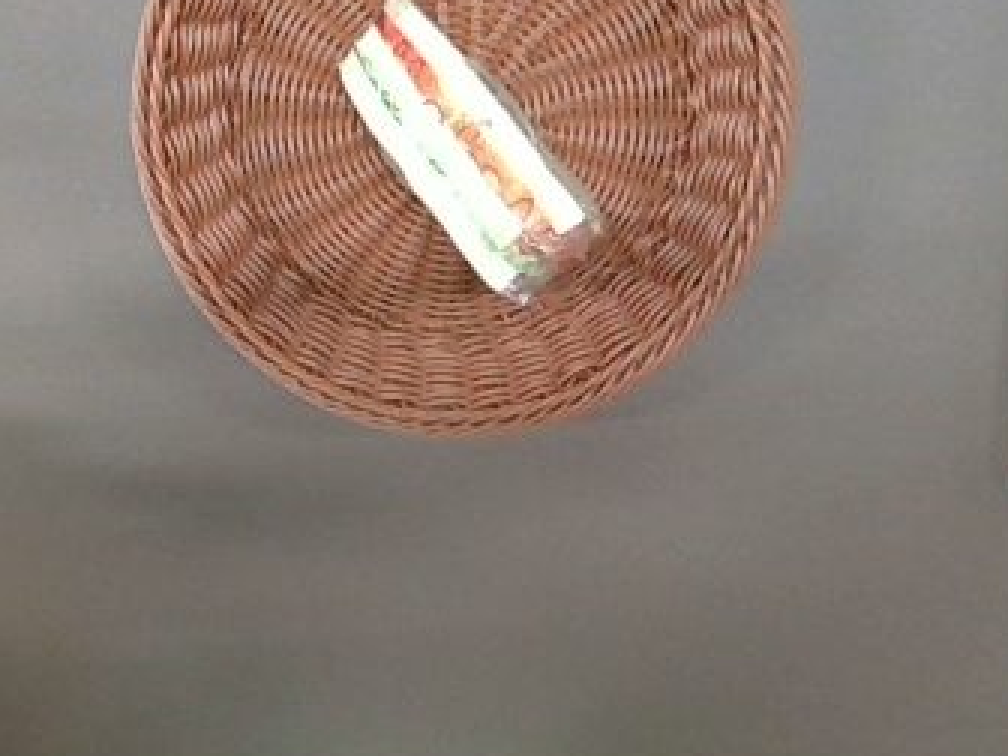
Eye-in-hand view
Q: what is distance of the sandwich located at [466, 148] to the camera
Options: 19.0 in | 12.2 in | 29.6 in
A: 19.0 in
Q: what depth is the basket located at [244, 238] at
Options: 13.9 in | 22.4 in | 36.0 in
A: 22.4 in
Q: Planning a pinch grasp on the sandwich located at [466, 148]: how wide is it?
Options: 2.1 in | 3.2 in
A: 2.1 in
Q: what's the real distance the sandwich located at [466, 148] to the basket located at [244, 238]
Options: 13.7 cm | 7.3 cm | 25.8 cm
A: 13.7 cm
